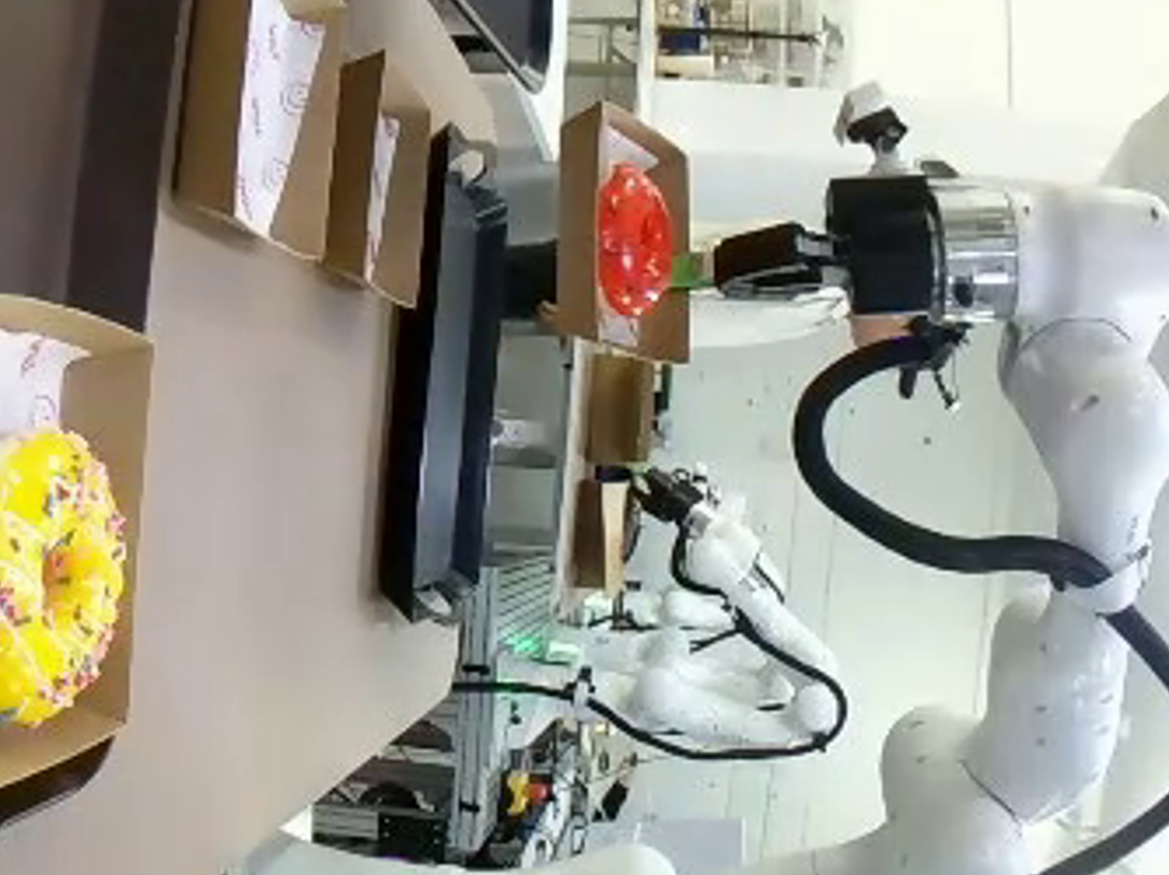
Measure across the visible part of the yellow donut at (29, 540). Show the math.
True size ≈ 9.3 cm
Opposite edges: (21, 722), (44, 433)
Apparent size = √((44 − 21)² + (722 − 433)²) = 290 px
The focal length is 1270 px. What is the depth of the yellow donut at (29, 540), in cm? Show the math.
Distance = focal length × true size / apparent size = 1270 × 9.3 / 290 = 40.7 cm
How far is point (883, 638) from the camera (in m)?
4.888
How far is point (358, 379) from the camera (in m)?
0.895
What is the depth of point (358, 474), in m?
0.912
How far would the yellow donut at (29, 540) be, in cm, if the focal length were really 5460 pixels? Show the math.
Distance = focal length × true size / apparent size = 5460 × 9.3 / 290 = 175.1 cm
